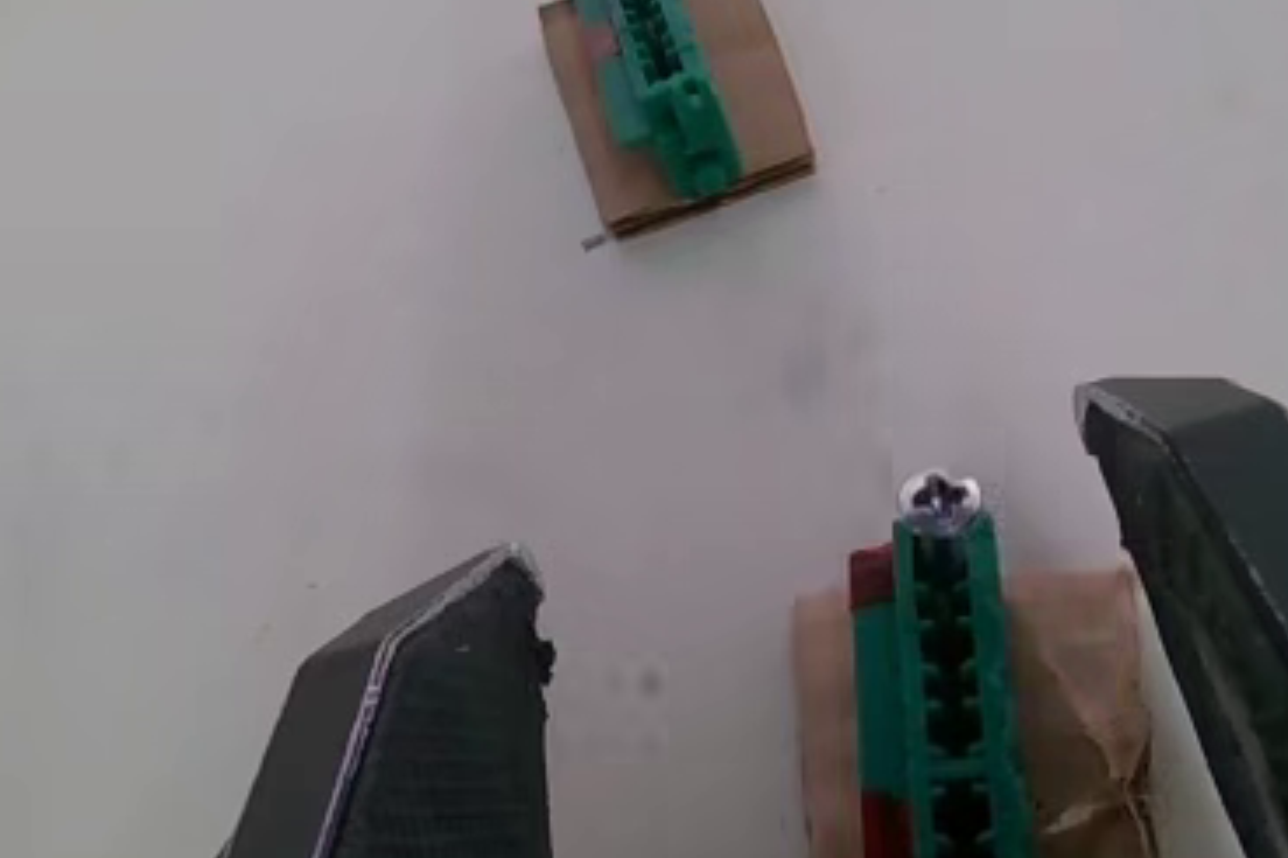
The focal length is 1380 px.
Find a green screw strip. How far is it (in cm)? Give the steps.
Pixel: (950, 765)
Opposite edges: (861, 788), (1026, 776)
Apparent size = √((1026 − 861)² + (788 − 776)²) = 165 px
Physical size ≈ 1.1 cm
Distance = focal length × physical size / apparent size = 1380 × 1.1 / 165 = 9.2 cm
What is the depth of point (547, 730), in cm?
10.8
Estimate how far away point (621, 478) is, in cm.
12.2
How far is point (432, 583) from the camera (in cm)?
11.1
